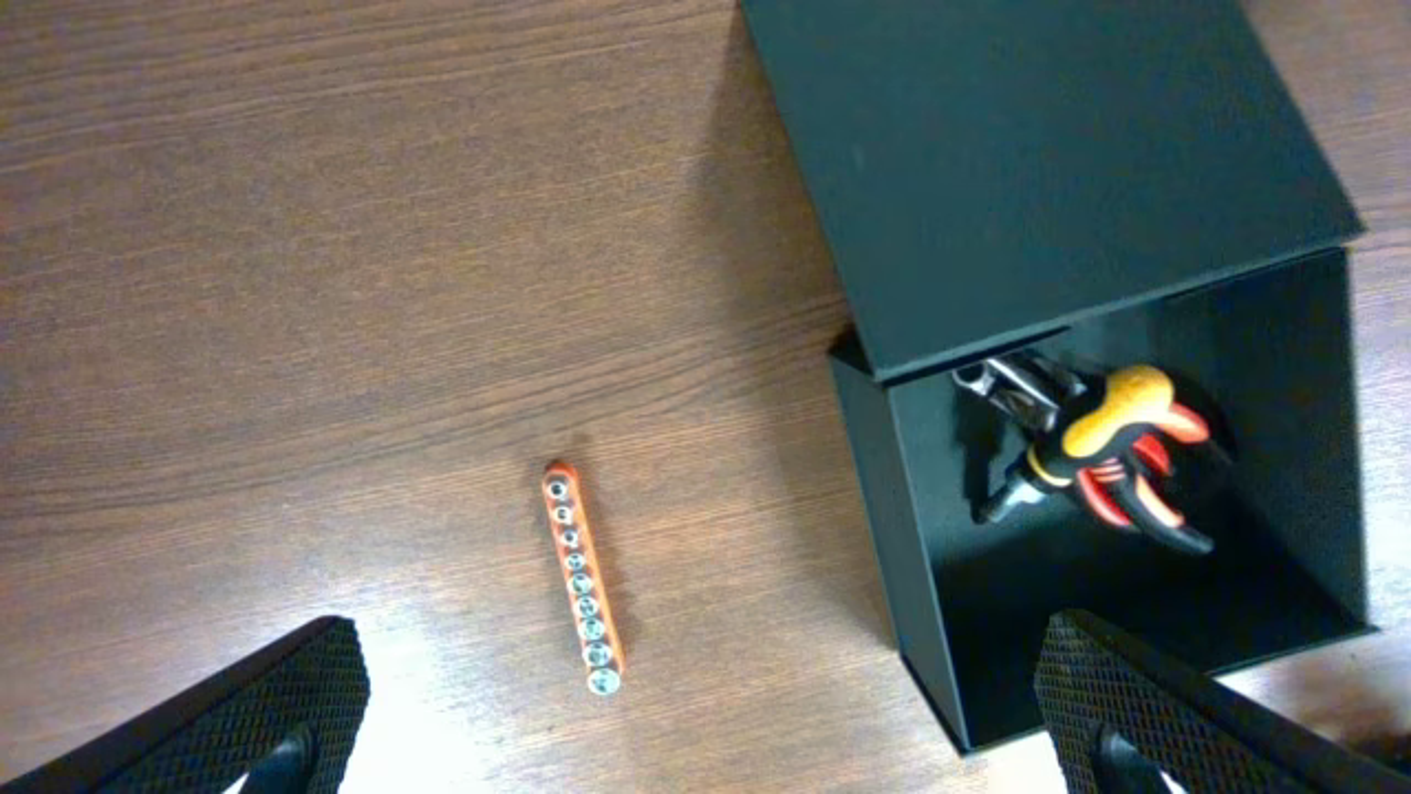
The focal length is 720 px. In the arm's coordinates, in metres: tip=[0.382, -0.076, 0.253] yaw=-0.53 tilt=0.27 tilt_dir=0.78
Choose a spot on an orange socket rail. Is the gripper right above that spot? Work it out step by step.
Orange socket rail: at (569, 526)
Going straight down, the gripper lands at: (669, 361)
Offset right in the image ≈ -0.049 m
Offset up in the image ≈ -0.081 m
Image right, in the arm's axes = (cos(yaw), sin(yaw)) = (cos(-0.53), sin(-0.53)) = (0.863, -0.506)
Image up, in the arm's axes = (-sin(yaw), cos(yaw)) = (0.506, 0.863)
Move = offset right × image right + offset up × image up = -0.049 × (0.863, -0.506) + (-0.081) × (0.506, 0.863) = (-0.083, -0.045) m
Goal = tip + move = (0.382, -0.076) + (-0.083, -0.045) = (0.299, -0.121) m
Distance to move = √((-0.083)² + (-0.045)²) = 0.094 m
Lined up (within 0.02 m)? 0.094 ≥ 0.02, so no
